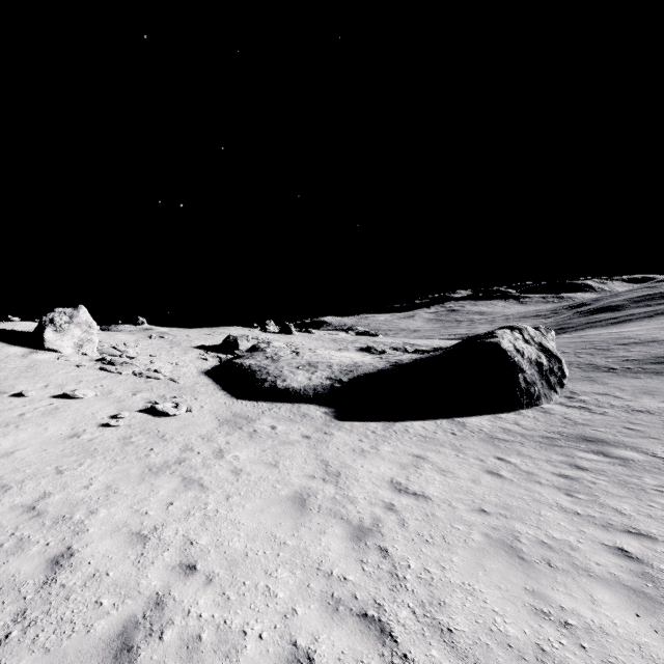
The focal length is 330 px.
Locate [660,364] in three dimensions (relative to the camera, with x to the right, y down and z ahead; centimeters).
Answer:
(2703, 269, 2733)

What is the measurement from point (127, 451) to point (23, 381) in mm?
9776

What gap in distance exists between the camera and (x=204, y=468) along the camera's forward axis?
9.02m

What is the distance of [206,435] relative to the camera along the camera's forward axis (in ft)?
39.5

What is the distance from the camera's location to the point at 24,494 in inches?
279

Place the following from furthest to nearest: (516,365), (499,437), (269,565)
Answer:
(516,365) → (499,437) → (269,565)

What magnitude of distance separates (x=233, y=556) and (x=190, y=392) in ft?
47.3

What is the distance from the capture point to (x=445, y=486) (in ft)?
28.5

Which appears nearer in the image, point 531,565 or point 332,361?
point 531,565

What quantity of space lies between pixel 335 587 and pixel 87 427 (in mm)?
10957

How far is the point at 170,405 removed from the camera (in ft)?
48.7

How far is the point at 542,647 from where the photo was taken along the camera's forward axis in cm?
389

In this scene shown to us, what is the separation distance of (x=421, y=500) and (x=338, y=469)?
2596 millimetres

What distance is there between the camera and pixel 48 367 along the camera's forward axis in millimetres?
17703

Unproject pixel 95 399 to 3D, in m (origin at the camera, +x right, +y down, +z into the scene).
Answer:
(-10.31, 2.97, 14.50)

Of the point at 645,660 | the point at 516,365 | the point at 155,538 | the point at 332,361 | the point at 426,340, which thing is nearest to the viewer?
the point at 645,660

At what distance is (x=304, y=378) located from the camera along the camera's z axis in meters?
20.7

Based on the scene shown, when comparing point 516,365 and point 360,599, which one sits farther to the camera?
point 516,365

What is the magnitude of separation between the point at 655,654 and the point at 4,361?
24.9 meters

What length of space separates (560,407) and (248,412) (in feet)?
60.0

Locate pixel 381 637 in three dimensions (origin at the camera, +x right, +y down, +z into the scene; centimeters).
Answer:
(59, 366, 397)

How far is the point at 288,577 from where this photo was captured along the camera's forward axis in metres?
4.96
